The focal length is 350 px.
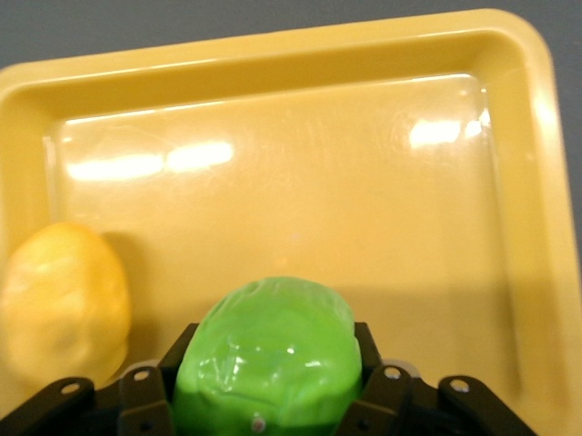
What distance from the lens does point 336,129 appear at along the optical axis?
9.01 inches

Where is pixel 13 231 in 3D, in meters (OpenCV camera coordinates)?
(-0.165, 0.007, 0.205)

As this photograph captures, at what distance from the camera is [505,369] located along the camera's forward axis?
0.223 metres

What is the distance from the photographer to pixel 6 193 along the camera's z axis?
20.4 centimetres

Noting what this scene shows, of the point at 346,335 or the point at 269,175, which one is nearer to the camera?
the point at 346,335

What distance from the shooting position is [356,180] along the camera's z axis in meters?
0.228

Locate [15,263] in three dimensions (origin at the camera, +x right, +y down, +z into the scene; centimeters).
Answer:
(-14.7, 2.3, 18.4)

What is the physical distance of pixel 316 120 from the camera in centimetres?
22.9

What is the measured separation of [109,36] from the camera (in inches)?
9.08

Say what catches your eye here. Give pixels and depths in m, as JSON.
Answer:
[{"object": "green apple", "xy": [268, 359], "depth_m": 0.108}]

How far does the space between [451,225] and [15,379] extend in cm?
26.5

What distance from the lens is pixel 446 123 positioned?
0.748 ft

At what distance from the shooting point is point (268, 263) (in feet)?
0.744

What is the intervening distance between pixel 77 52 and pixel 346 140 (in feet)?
0.614

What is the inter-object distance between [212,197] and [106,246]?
68 millimetres

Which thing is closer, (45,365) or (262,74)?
(45,365)

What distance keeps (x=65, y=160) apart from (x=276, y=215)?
14.5 centimetres

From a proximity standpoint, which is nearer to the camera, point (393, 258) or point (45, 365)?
point (45, 365)
